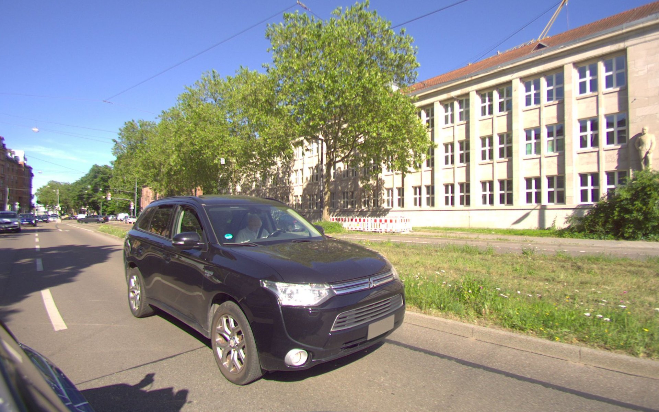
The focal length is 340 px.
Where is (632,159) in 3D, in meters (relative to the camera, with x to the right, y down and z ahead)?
(18.25, -2.60, 20.32)

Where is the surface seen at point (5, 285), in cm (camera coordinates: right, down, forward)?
(-709, 175, 762)

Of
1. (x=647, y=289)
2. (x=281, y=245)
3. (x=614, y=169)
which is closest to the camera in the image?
(x=281, y=245)

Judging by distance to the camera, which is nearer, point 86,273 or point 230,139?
point 86,273

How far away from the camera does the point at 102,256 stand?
13.2m

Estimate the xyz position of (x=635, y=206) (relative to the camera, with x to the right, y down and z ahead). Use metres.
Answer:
(14.59, 0.10, 16.08)

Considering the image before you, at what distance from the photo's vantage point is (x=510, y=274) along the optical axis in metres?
7.61

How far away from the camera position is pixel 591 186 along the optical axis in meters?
26.5

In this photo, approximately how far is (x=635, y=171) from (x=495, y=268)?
749 inches

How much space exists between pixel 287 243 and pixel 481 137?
2724cm

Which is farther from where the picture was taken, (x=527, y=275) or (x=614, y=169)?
(x=614, y=169)

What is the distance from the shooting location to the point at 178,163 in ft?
125

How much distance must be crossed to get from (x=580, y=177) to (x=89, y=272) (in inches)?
1065

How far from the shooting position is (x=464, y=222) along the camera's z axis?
28168 millimetres

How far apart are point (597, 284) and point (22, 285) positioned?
463 inches

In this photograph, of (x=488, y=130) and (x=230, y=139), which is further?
(x=230, y=139)

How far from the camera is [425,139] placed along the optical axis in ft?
69.8

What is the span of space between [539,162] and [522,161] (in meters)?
1.14

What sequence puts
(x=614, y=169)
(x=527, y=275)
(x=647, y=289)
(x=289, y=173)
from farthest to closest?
1. (x=289, y=173)
2. (x=614, y=169)
3. (x=527, y=275)
4. (x=647, y=289)

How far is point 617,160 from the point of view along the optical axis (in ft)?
69.3

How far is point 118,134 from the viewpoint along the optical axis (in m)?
64.5

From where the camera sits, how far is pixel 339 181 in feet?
133

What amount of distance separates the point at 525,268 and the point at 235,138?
37625mm
